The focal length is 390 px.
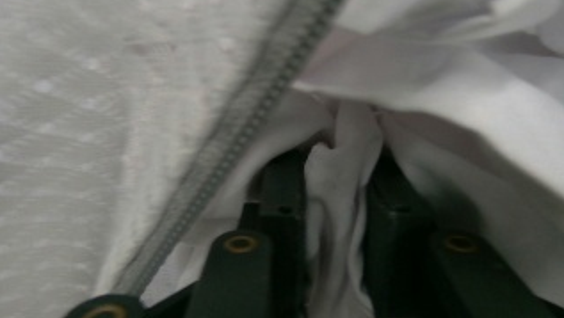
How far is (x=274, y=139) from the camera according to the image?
94mm

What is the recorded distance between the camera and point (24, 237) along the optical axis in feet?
0.402

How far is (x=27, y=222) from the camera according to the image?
0.125 m

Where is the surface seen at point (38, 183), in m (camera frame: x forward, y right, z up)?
(0.125, -0.079, -0.008)

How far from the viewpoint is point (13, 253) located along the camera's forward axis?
12.0cm

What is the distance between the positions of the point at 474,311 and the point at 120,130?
10.4 centimetres

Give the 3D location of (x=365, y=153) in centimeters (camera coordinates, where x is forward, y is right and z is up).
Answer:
(8.9, 1.9, 0.1)

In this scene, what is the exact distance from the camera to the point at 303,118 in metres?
0.093

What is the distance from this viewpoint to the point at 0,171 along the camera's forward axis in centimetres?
13.2

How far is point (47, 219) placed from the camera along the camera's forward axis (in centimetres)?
11.0

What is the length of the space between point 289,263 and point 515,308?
0.038 m

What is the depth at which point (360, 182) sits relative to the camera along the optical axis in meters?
0.087

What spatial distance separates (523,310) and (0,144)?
6.27 inches

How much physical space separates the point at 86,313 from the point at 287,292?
35mm

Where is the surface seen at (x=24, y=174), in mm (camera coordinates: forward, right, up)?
(132, -88, -5)

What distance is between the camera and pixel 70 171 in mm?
117
